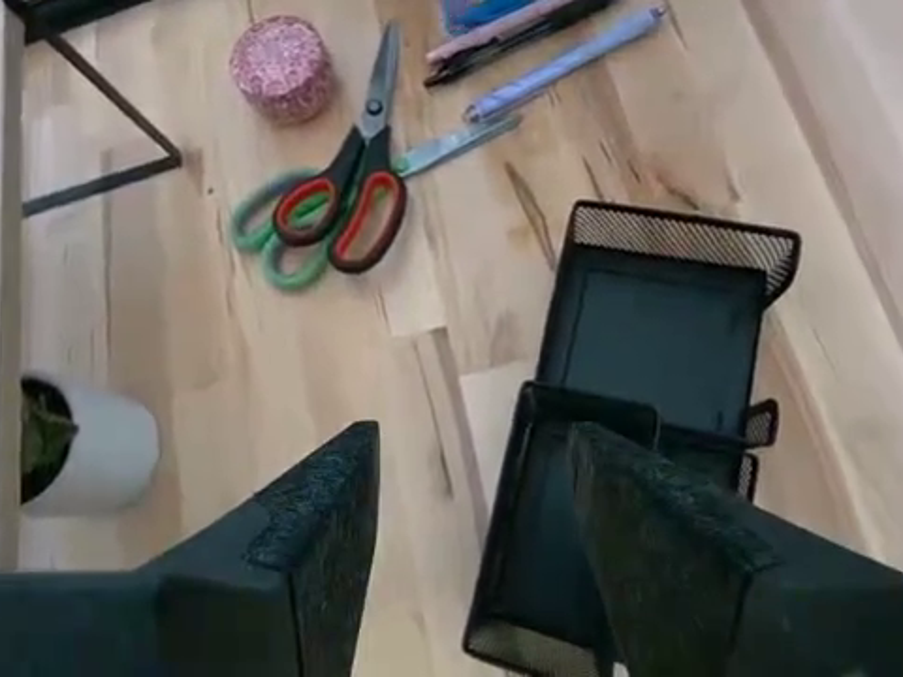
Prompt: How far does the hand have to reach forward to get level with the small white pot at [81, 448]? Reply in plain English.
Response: Around 17 cm forward.

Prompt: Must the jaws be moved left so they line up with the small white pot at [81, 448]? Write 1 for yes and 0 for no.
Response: 1

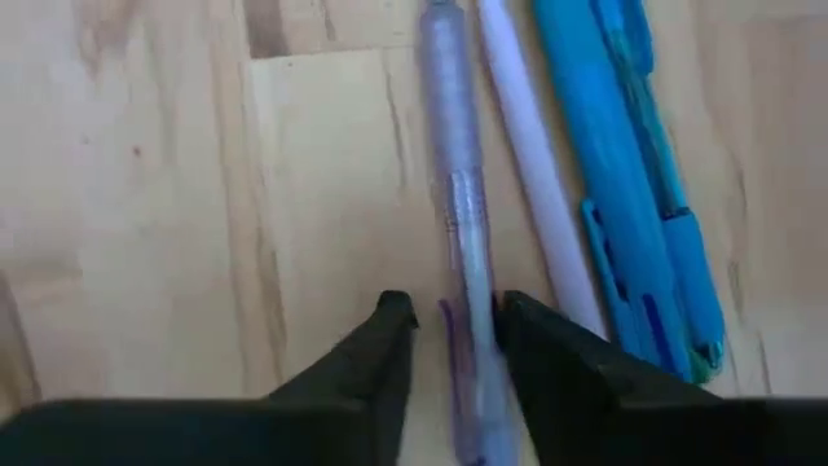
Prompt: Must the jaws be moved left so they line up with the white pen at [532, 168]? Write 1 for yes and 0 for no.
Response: 0

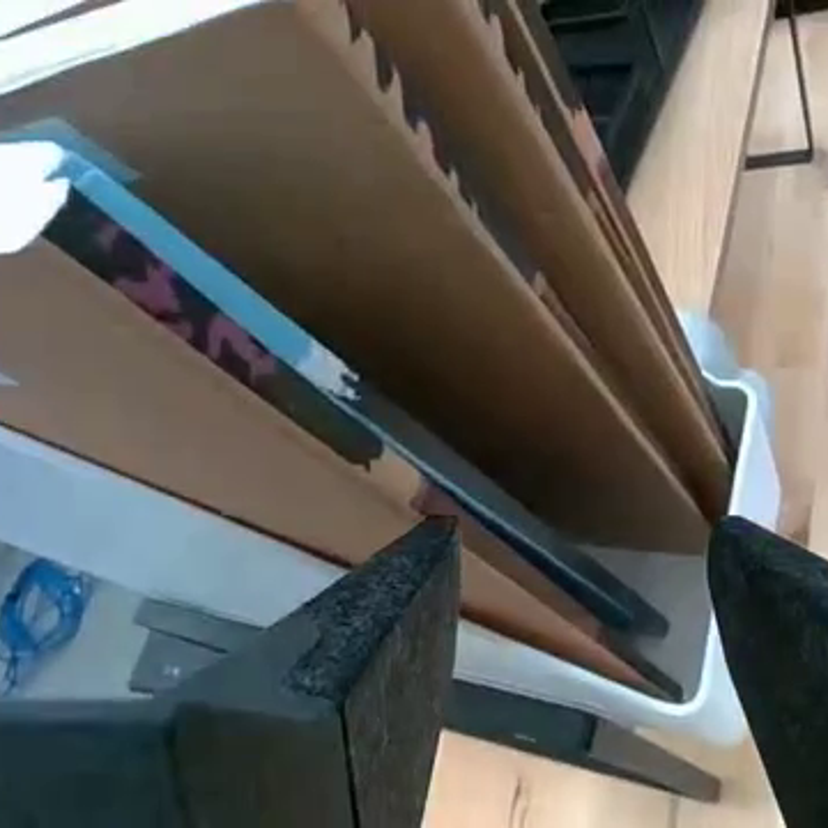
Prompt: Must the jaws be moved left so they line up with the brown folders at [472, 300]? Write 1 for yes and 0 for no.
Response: 1

